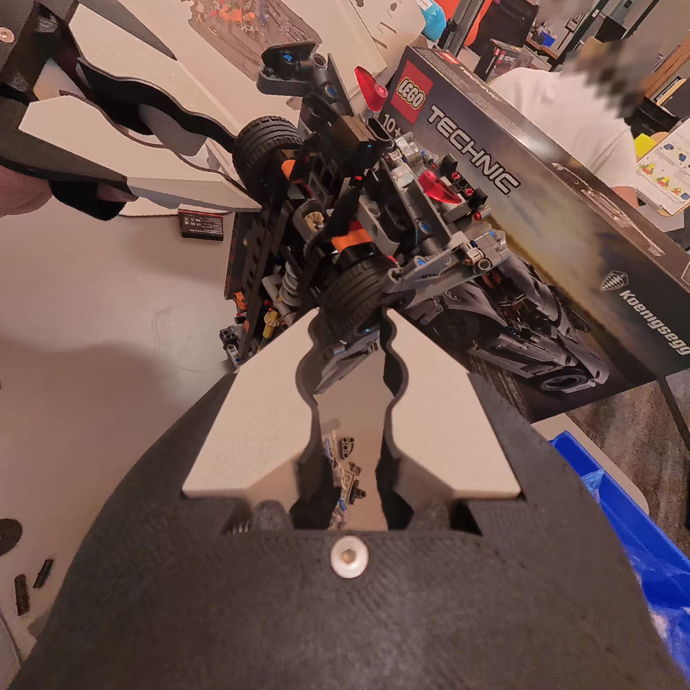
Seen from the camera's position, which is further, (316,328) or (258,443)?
(316,328)

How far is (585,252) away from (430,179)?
0.687 ft

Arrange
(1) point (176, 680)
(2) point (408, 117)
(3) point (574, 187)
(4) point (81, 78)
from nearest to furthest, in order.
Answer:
1. (1) point (176, 680)
2. (4) point (81, 78)
3. (3) point (574, 187)
4. (2) point (408, 117)

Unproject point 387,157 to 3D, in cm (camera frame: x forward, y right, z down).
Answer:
(13.5, 1.9, -8.2)

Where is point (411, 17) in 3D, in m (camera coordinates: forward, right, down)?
(0.328, 0.072, -0.352)

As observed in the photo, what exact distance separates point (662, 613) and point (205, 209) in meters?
0.712

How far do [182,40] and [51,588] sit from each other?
18.02 inches

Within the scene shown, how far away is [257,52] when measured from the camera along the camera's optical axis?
310 millimetres

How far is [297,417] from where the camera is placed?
0.080m

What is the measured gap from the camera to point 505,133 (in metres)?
0.270

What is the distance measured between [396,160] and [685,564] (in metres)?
0.456

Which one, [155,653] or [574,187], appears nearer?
[155,653]

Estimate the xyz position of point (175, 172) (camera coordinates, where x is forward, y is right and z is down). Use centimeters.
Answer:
(16.0, -8.6, -8.8)

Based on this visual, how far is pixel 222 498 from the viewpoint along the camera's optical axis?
6.3 cm

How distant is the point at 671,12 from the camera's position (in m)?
3.656

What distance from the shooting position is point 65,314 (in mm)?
323

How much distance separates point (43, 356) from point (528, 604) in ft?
1.303

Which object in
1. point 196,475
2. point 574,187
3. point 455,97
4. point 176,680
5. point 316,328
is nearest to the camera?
point 176,680

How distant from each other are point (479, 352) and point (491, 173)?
19.8 centimetres

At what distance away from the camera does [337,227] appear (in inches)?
5.61

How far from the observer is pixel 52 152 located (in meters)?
0.141

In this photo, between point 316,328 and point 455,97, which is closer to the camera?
point 316,328

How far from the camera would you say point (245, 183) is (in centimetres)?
17.6
